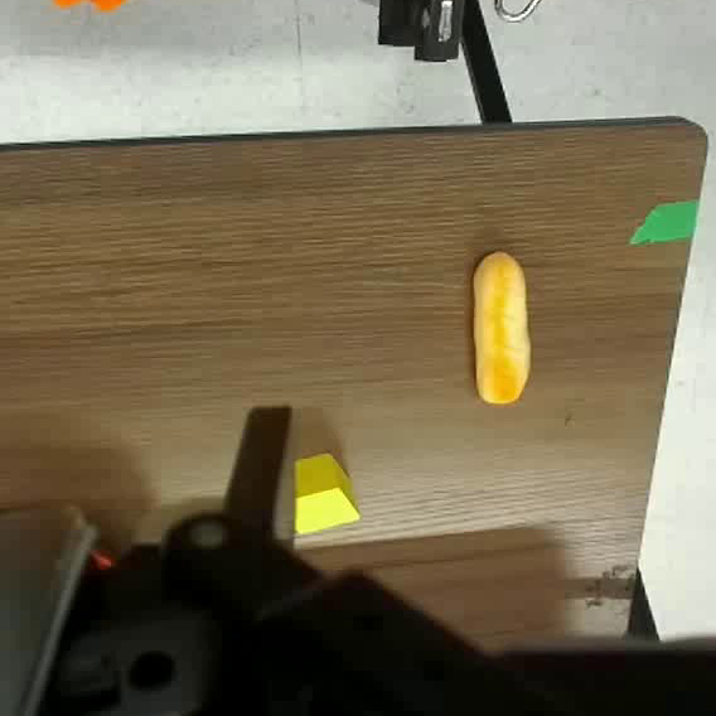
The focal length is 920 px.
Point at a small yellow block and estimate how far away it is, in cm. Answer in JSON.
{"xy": [324, 503], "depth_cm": 58.1}
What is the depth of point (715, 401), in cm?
149.8
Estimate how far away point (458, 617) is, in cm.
69.4
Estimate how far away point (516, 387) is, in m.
0.575
